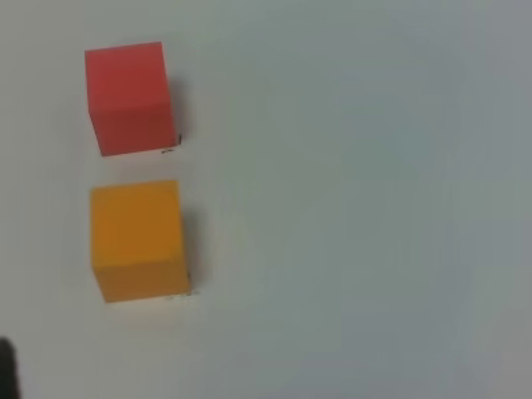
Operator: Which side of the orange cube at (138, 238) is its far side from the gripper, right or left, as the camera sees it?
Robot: left
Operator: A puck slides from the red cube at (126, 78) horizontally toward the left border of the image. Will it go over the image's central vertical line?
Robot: no
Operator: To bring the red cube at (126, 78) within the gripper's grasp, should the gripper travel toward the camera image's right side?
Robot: no
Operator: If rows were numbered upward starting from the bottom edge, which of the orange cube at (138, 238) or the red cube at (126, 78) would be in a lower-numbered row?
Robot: the orange cube
